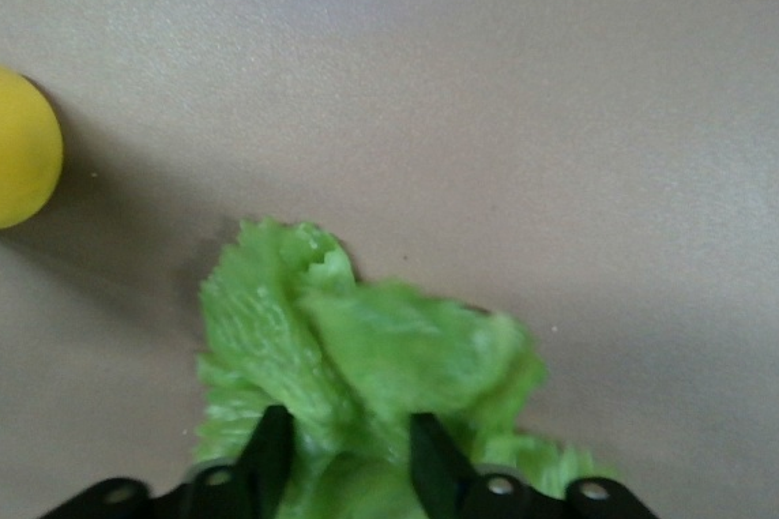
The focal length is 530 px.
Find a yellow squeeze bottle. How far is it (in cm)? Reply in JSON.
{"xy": [0, 162], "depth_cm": 13.0}
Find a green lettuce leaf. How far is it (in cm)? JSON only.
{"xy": [361, 353], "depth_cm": 14.3}
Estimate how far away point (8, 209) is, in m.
0.142
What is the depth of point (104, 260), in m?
0.156
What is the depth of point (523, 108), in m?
0.147
